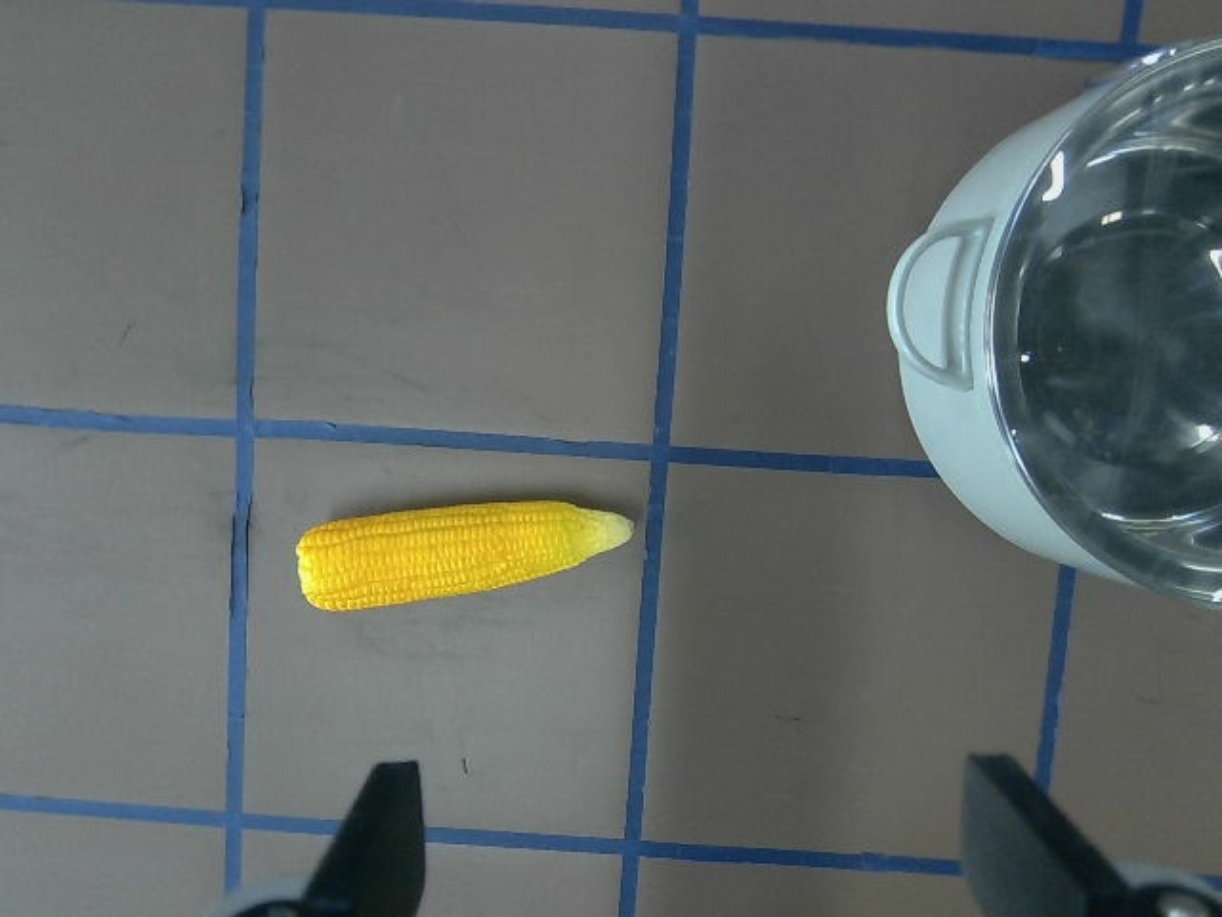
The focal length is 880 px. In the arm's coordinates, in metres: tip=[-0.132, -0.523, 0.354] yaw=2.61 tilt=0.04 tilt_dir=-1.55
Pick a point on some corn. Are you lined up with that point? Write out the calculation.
Corn: at (409, 554)
Going straight down, the gripper lands at: (649, 515)
Offset right in the image ~ -0.128 m
Offset up in the image ~ -0.014 m
Image right, in the arm's axes = (cos(yaw), sin(yaw)) = (cos(2.61), sin(2.61)) = (-0.862, 0.507)
Image up, in the arm's axes = (-sin(yaw), cos(yaw)) = (-0.507, -0.862)
Move = offset right * image right + offset up * image up = -0.128 * (-0.862, 0.507) + (-0.014) * (-0.507, -0.862) = (0.117, -0.053) m
Target = tip + move = (-0.132, -0.523) + (0.117, -0.053) = (-0.015, -0.576) m
Distance to move = sqrt(0.117**2 + (-0.053)**2) = 0.128 m
Lined up (within 0.02 m)? 0.128 >= 0.02, so no
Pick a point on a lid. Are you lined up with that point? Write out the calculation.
Lid: at (1104, 325)
Going straight down, the gripper lands at: (649, 515)
Offset right in the image ~ 0.234 m
Offset up in the image ~ 0.103 m
Image right, in the arm's axes = (cos(yaw), sin(yaw)) = (cos(2.61), sin(2.61)) = (-0.862, 0.507)
Image up, in the arm's axes = (-sin(yaw), cos(yaw)) = (-0.507, -0.862)
Move = offset right * image right + offset up * image up = 0.234 * (-0.862, 0.507) + 0.103 * (-0.507, -0.862) = (-0.254, 0.030) m
Target = tip + move = (-0.132, -0.523) + (-0.254, 0.030) = (-0.386, -0.493) m
Distance to move = sqrt((-0.254)**2 + 0.030**2) = 0.256 m
Lined up (within 0.02 m)? 0.256 >= 0.02, so no
